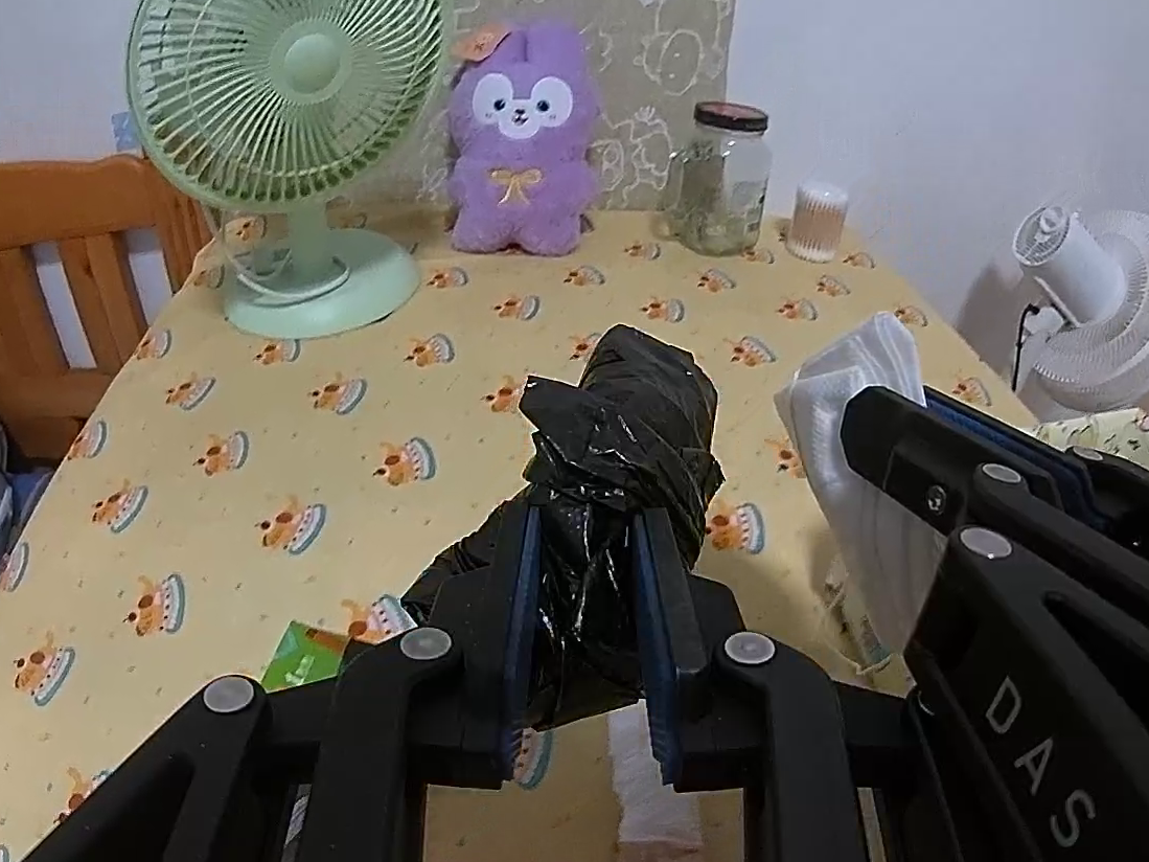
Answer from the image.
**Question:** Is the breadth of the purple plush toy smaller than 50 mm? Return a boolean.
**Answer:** false

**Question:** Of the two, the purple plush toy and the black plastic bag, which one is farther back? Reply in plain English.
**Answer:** As for the purple plush toy and the black plastic bag, the farther away is the purple plush toy.

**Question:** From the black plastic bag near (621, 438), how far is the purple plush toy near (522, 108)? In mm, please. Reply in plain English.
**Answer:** Measured in 3D, the distance from the black plastic bag near (621, 438) to the purple plush toy near (522, 108) is 486 mm.

